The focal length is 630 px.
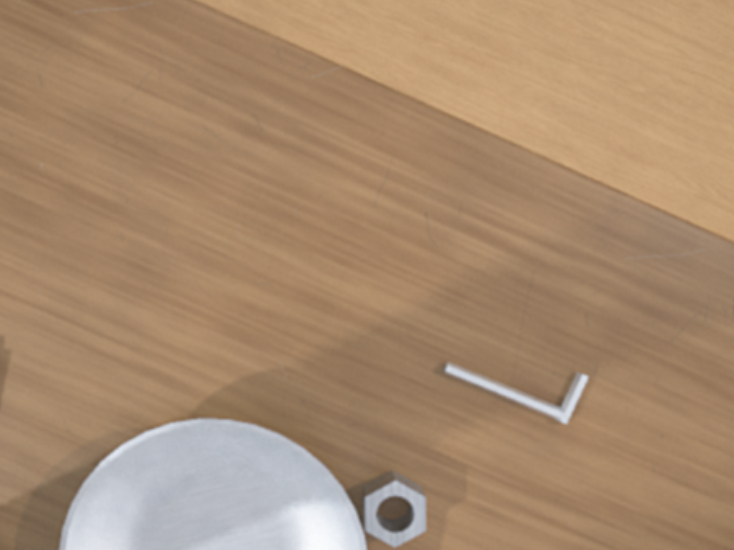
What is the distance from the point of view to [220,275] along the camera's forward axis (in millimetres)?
337

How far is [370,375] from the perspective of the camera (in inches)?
13.58

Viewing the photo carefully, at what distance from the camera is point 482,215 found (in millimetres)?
346

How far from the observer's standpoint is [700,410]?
0.360m

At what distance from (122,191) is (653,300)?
0.952ft

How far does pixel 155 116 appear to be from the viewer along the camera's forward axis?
1.086ft

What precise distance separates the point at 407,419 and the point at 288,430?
0.066 meters

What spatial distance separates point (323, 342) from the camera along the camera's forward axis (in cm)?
34.2

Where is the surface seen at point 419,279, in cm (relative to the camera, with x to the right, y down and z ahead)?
(2.7, 0.3, 34.5)

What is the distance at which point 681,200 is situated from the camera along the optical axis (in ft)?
4.161

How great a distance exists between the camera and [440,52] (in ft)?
4.012

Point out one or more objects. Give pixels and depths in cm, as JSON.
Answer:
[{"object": "hex key", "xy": [519, 396], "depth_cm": 34.6}, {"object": "nut", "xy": [399, 524], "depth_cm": 34.1}]

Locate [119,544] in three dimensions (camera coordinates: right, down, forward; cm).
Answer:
(-13.6, 14.8, 32.8)
